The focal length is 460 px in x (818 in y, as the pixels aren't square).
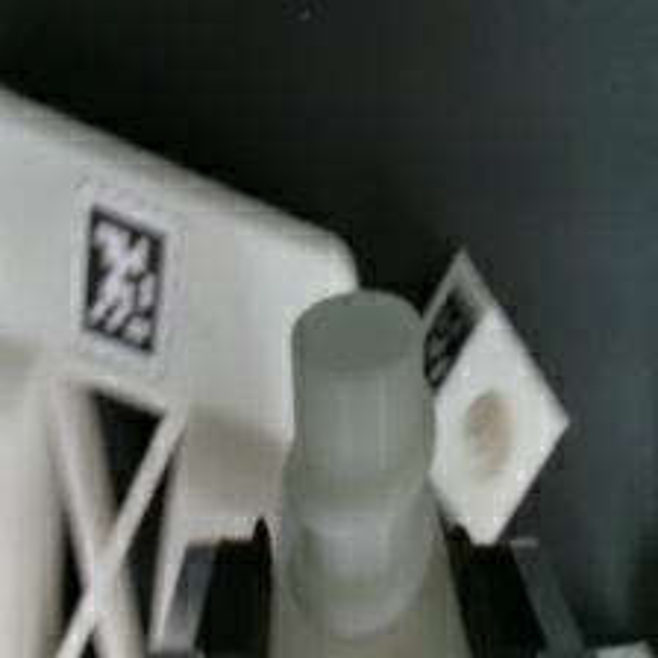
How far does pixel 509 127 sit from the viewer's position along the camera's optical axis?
13.9cm

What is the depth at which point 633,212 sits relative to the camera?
0.15m

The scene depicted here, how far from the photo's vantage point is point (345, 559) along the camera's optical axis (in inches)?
2.88

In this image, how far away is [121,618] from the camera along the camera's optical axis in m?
0.15

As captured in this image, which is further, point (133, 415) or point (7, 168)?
point (133, 415)

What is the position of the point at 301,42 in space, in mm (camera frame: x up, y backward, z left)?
(45, -133, 9)

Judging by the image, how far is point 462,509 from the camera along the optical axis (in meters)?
0.13

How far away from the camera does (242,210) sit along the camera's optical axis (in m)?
0.12

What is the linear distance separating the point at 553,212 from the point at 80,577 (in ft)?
0.55

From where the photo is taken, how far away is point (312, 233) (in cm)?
12.8

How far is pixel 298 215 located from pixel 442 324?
47 millimetres

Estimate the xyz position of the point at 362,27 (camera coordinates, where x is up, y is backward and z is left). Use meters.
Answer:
(0.048, -0.133, -0.008)

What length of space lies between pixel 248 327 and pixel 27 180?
0.195ft

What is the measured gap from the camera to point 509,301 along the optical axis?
150mm

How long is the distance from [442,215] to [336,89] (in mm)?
39

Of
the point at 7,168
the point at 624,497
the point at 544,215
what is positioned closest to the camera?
the point at 7,168

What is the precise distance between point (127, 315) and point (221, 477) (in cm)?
3.6

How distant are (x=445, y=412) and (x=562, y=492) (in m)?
0.07

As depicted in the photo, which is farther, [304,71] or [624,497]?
[624,497]

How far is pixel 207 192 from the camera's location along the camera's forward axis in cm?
12.5

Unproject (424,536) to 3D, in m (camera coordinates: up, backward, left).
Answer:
(-0.021, -0.080, -0.016)

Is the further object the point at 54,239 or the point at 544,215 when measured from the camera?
the point at 544,215

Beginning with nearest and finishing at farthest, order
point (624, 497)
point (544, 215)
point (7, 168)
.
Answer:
point (7, 168) < point (544, 215) < point (624, 497)
